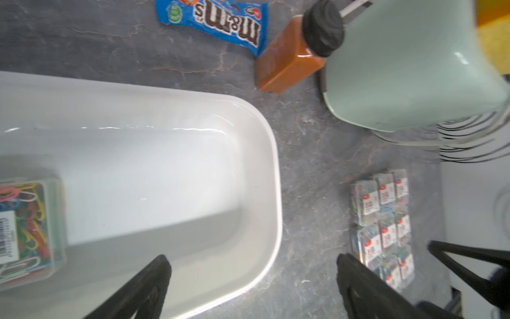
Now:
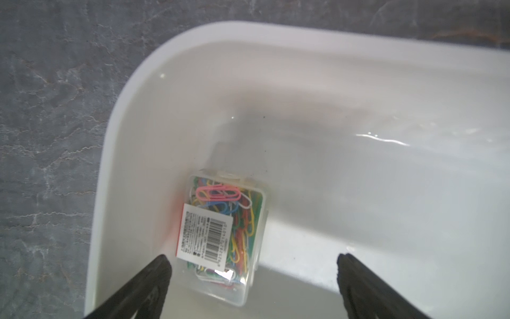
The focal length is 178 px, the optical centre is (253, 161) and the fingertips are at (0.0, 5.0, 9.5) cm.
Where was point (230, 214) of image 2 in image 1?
[12, 210]
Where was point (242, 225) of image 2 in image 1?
[30, 214]
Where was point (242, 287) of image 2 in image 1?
[51, 264]
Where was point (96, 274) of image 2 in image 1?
out of view
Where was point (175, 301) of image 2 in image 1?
out of view
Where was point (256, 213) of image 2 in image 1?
[43, 201]
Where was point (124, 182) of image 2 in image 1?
out of view
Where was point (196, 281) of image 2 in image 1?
out of view
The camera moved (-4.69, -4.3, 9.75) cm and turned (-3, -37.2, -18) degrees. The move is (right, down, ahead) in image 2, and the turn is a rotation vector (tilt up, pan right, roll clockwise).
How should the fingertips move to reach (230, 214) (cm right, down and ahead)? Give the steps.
Same point in image 1: (12, 210)
Lens distortion: small
With the camera's turn undone = (12, 210) rotated by (3, 37.2, 18) degrees = (200, 150)
Shift in y = 150 - 214 = -64 px
Pixels from centre = 150 - 161 = -11 px
Depth = (focal length × move down - pixels from centre × move ahead) / shift = (178 × (-4.3) - (-11) × 9.75) / (-64) = (-765.4 - (-107.25)) / (-64) = -658.15 / (-64) = 10.3 cm
Right of the camera ≈ -1.3 cm
Down from the camera ≈ 2.9 cm
Offset = (right, down, depth) - fingertips = (-1.3, 2.9, 10.3) - (0.0, 5.0, 9.5) = (-1.3, -2.1, 0.8) cm
Between the fingers? no
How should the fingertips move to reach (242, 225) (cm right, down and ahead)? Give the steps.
Same point in image 1: (30, 214)
Lens distortion: small
With the camera's turn undone = (30, 214) rotated by (3, 37.2, 18) degrees = (206, 156)
Shift in y = 156 - 225 = -69 px
Pixels from centre = 156 - 161 = -5 px
Depth = (focal length × move down - pixels from centre × move ahead) / shift = (178 × (-4.3) - (-5) × 9.75) / (-69) = (-765.4 - (-48.75)) / (-69) = -716.65 / (-69) = 10.4 cm
Right of the camera ≈ -0.6 cm
Down from the camera ≈ 3.5 cm
Offset = (right, down, depth) - fingertips = (-0.6, 3.5, 10.4) - (0.0, 5.0, 9.5) = (-0.6, -1.5, 0.9) cm
Between the fingers? maybe
